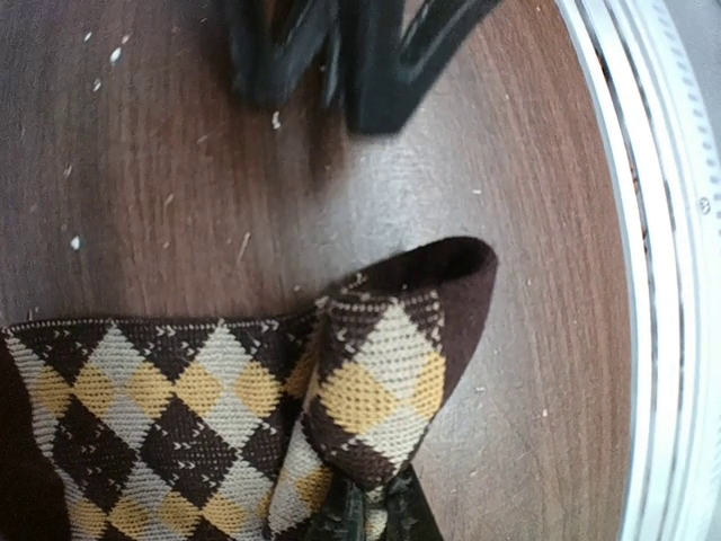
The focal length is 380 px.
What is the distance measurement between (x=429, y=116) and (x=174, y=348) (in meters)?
0.10

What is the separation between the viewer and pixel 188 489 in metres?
0.09

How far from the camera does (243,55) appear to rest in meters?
0.09

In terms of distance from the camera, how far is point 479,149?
0.392ft

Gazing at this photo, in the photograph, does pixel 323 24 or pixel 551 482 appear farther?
pixel 551 482

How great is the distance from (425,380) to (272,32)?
0.10 meters

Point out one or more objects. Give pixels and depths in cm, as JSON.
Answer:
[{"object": "dark brown argyle sock", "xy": [225, 416], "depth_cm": 9.1}, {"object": "metal rail", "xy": [664, 282], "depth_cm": 14.7}]

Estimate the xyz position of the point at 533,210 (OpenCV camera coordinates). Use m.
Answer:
(0.058, -0.026, 0.125)

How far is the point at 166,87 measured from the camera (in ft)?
0.30

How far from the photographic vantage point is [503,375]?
12.1 centimetres

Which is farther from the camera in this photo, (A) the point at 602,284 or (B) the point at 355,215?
(A) the point at 602,284

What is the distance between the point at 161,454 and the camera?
0.09 meters

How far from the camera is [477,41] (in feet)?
0.40

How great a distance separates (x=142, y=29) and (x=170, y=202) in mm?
63

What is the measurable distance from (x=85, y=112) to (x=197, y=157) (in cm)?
4.3

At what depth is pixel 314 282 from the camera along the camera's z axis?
105 millimetres

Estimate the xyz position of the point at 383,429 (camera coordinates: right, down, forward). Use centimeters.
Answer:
(0.3, 3.0, 7.3)

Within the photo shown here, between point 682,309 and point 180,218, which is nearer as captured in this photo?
point 180,218
